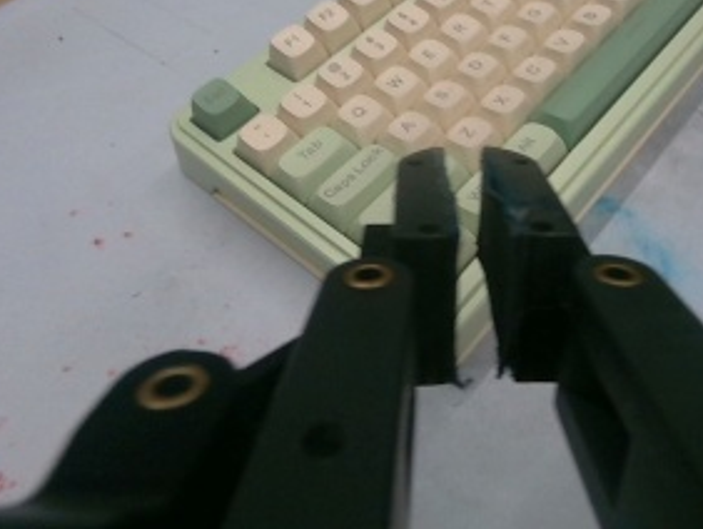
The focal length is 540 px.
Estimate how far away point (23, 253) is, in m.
0.22
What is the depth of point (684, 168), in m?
0.20
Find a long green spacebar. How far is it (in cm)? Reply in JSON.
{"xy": [597, 83], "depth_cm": 18.9}
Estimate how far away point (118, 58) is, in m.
0.29
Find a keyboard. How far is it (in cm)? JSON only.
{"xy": [527, 41], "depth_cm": 20.5}
